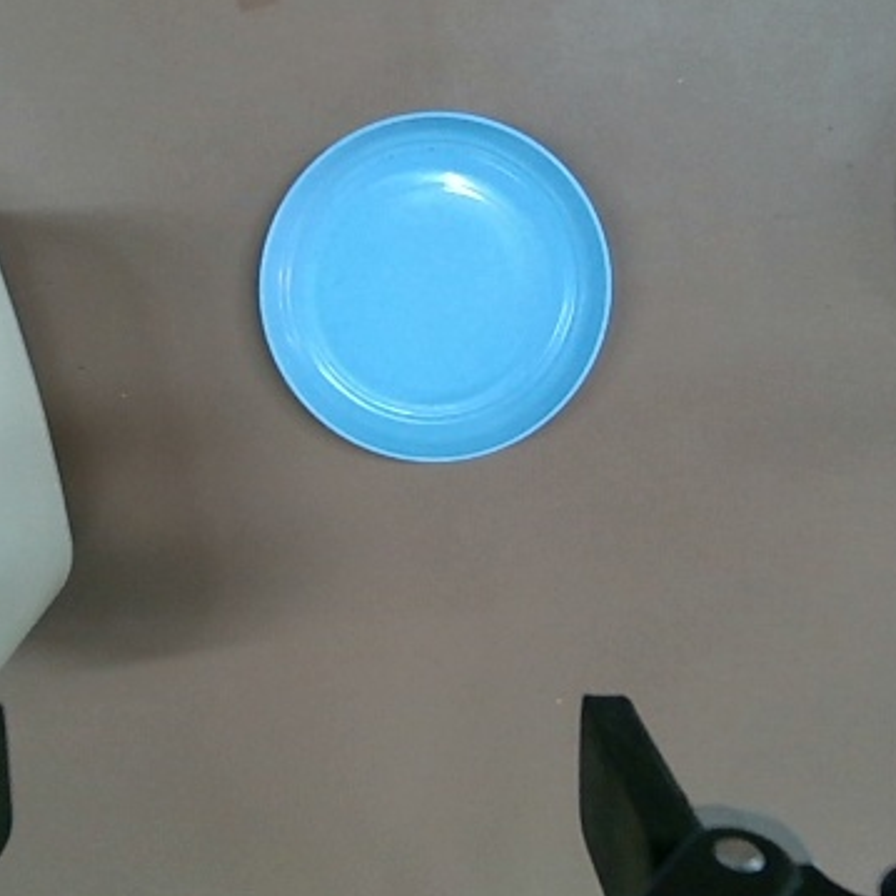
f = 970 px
To point right at the blue plate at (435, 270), I need to shift 5.2 centimeters right and 7.6 centimeters up.
The camera sees the blue plate at a depth of 55.8 centimeters.
